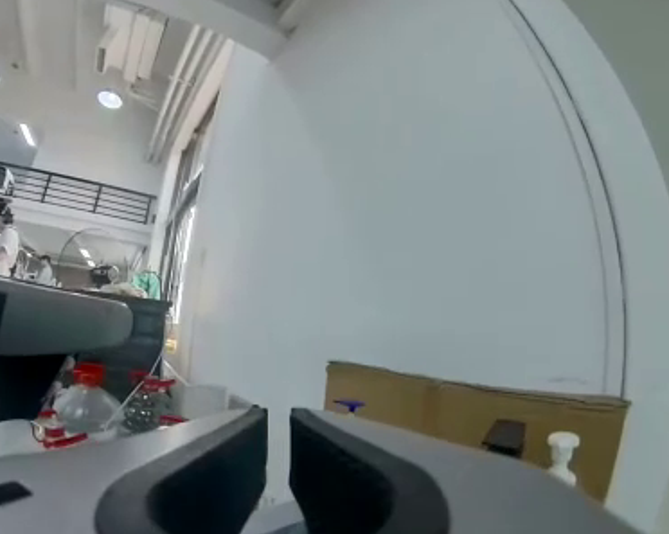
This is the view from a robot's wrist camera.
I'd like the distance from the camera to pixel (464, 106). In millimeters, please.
about 563 mm
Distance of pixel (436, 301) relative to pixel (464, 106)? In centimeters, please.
about 43.7 cm
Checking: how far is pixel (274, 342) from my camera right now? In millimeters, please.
about 896 mm
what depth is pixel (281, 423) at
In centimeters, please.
about 77.6 cm
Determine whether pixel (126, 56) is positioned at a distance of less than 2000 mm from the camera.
no
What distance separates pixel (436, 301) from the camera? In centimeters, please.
about 54.2 cm
